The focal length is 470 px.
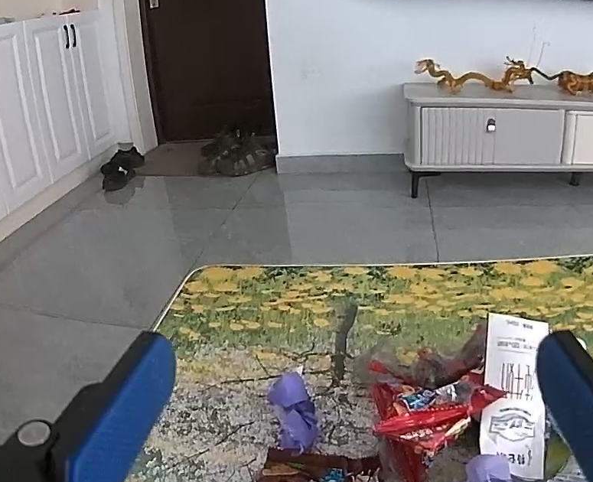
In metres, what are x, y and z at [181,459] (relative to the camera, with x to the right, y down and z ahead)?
(-0.098, 0.180, 0.351)

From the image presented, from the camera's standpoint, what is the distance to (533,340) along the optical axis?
12.92 inches

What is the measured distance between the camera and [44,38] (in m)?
1.988

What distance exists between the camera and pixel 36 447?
0.228 ft

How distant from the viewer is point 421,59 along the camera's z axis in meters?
1.857

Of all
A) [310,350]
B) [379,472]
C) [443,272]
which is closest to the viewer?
[379,472]

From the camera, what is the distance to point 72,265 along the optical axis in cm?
166.0

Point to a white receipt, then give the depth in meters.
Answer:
[512, 397], 0.302 meters

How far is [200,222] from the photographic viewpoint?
188.5 centimetres

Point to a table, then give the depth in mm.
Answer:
(585,297), 461 mm

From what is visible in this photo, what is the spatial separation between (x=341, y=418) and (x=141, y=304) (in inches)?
45.34

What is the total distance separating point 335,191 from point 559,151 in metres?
0.958

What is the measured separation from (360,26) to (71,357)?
1.673m

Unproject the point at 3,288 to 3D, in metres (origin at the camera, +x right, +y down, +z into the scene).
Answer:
(-1.130, 0.200, 1.547)

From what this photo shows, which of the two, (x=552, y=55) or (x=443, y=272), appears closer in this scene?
(x=443, y=272)

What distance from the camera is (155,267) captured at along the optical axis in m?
1.596

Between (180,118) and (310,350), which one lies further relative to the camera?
(180,118)

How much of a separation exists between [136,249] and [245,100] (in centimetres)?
135.5

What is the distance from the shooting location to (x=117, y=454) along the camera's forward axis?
8.2 centimetres
